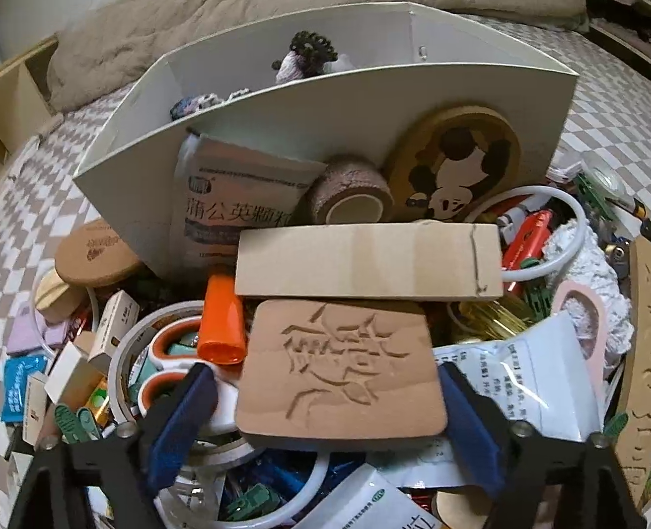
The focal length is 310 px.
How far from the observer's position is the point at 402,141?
0.463 feet

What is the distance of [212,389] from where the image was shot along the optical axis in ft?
0.341

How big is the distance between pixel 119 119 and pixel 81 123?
578 mm

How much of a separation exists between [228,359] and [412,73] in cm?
14.5

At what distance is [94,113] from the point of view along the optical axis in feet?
1.658

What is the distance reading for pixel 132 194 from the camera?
0.421ft

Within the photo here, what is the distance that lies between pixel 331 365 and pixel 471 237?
0.261ft

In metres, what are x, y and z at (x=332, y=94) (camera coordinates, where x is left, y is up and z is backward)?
(-0.003, 0.073, -0.117)

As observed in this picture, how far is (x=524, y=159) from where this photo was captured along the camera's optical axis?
16.8 centimetres

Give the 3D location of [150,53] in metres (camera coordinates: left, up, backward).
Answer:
(0.460, 0.574, -0.568)

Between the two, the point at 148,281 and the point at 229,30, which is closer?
the point at 148,281

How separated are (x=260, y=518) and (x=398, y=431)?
2.33 inches

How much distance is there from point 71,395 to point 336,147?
0.204 m

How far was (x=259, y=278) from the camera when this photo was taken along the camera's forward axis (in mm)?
137

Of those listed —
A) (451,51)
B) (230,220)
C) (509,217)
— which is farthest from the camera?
(451,51)

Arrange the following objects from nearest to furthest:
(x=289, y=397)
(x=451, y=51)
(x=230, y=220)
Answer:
(x=289, y=397) → (x=230, y=220) → (x=451, y=51)

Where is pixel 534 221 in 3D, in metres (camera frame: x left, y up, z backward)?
(-0.124, 0.027, -0.151)

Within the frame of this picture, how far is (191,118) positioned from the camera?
0.109m

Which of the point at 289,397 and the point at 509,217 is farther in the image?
the point at 509,217

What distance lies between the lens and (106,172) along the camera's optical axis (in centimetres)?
11.4

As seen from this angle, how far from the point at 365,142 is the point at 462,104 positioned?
56 millimetres

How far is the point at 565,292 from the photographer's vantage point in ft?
0.360

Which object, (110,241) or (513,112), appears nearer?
(513,112)
